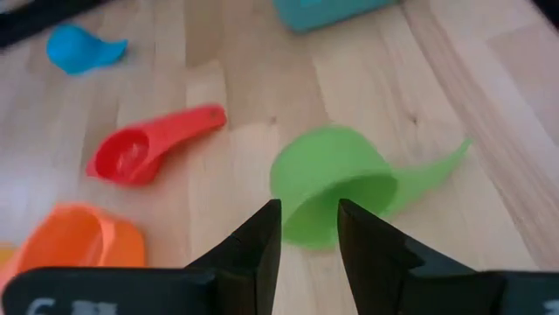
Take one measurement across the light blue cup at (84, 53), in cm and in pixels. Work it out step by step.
True size: about 5.8 cm
Edge pixels: (78, 74), (90, 33)
Size in pixels = sqrt((90 - 78)^2 + (74 - 33)^2) = 43 px
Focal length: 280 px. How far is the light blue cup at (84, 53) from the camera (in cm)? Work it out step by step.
Depth = focal length * true size / size in pixels = 280 * 5.8 / 43 = 37.8 cm
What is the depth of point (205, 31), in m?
0.344
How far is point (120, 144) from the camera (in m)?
0.282
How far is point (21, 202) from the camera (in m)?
0.327
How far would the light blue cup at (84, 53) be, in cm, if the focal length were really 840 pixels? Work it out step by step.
Depth = focal length * true size / size in pixels = 840 * 5.8 / 43 = 113.3 cm
